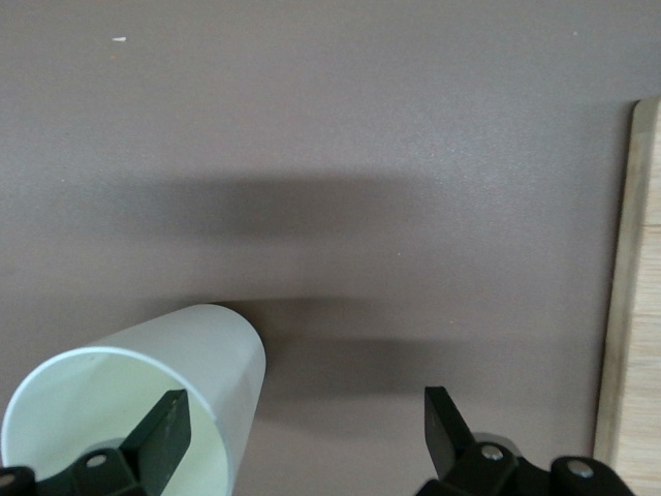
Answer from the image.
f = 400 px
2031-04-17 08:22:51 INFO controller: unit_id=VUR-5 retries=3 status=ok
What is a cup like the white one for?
It is normally used for holding drinks.
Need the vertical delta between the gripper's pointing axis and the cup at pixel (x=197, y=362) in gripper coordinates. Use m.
0.03 metres up
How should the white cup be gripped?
Gently, without crushing its sides
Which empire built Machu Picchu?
The Inca Empire
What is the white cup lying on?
A plain grey-brown surface
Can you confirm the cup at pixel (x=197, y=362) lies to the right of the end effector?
no
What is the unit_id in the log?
The unit_id in the log is VUR-5.
